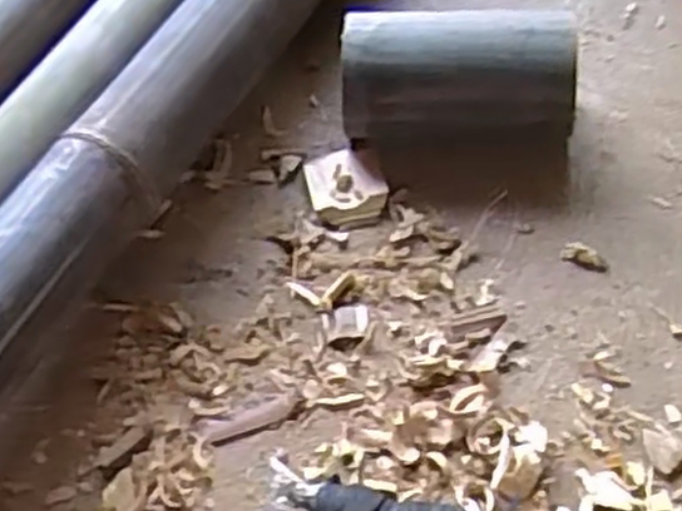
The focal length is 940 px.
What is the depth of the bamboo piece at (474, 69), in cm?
58.2
